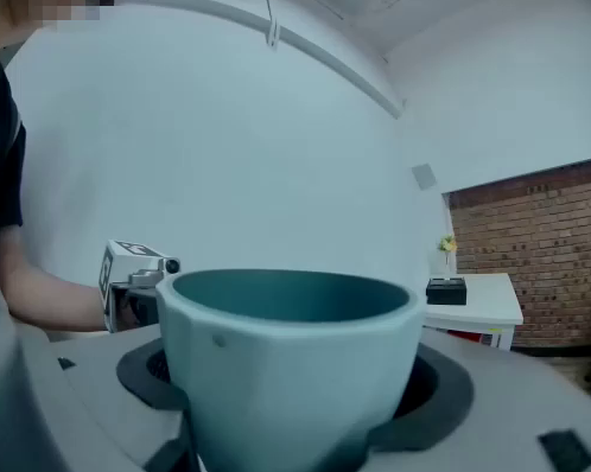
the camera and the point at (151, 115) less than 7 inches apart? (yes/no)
No
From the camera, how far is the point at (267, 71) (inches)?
Roughly 21.9 inches
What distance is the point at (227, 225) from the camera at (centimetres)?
Roughly 45.1 centimetres
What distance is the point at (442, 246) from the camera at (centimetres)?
Roughly 107.9 centimetres
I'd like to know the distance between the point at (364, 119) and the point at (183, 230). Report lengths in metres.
Roughly 1.097 metres
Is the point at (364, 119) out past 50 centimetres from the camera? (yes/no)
Yes
